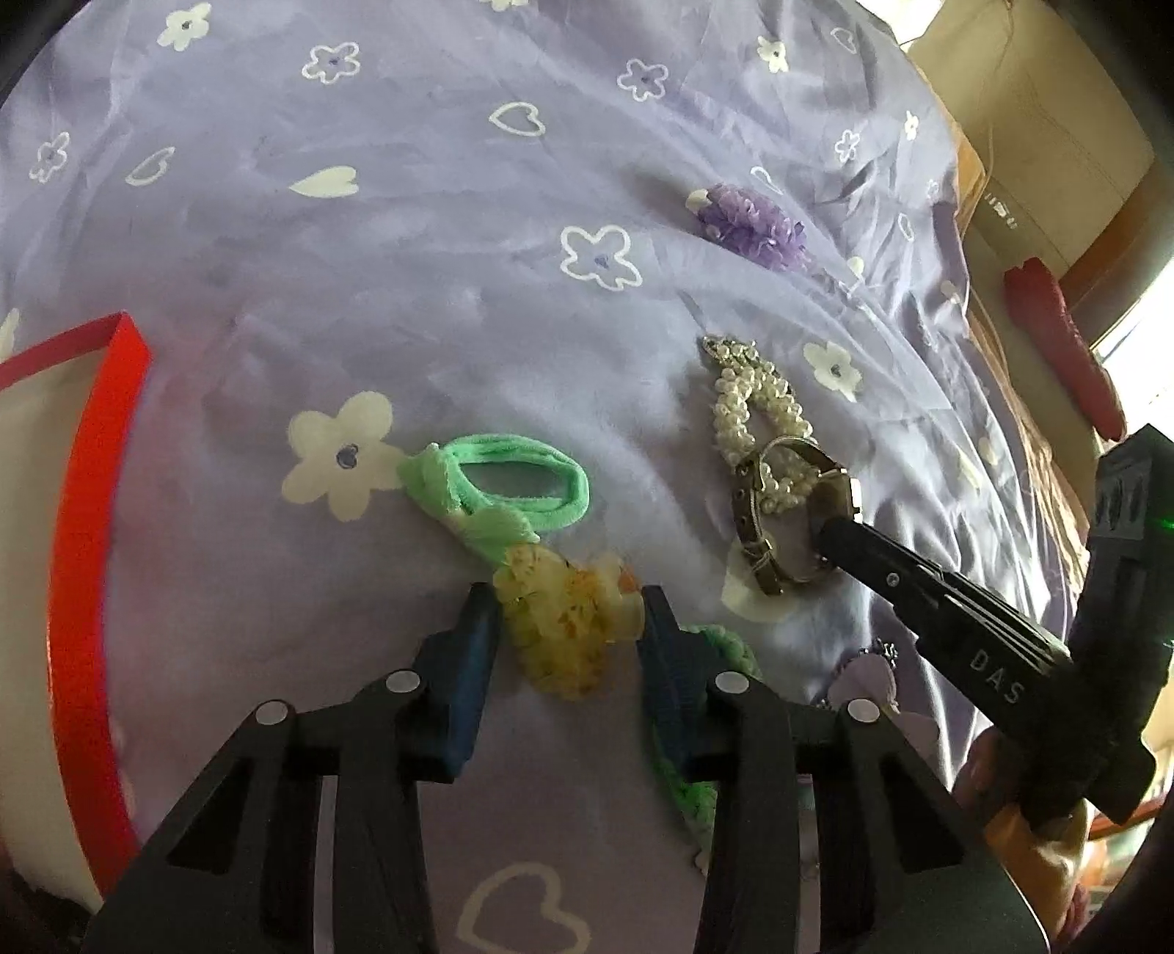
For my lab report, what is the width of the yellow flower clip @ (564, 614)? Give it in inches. 1.3 in or so.
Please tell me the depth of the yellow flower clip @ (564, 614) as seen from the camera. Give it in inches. I'd say 4.3 in.
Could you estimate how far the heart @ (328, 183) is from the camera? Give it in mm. Somewhere near 166 mm.
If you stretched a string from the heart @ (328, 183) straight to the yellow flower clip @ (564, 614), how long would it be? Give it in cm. I get 22.3 cm.
